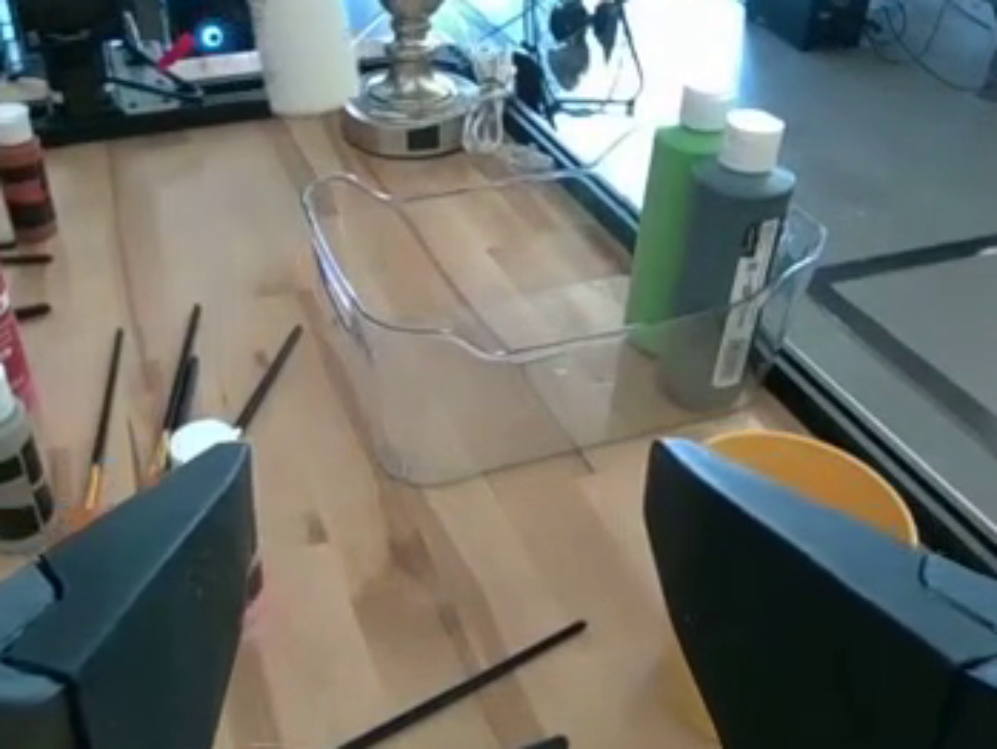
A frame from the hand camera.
If the image gets a direction arrow showing which way the gripper must move to reach the green paint bottle at pixel [689, 141], does it point right or left?
Right
Would an arrow drawn from the gripper pointing toward the green paint bottle at pixel [689, 141] aim to the right or left?
Right
Taking leftward in the camera view as positive, is the sideways position of the grey bottle at pixel [741, 195] minus that of the gripper negative or positive?
Negative
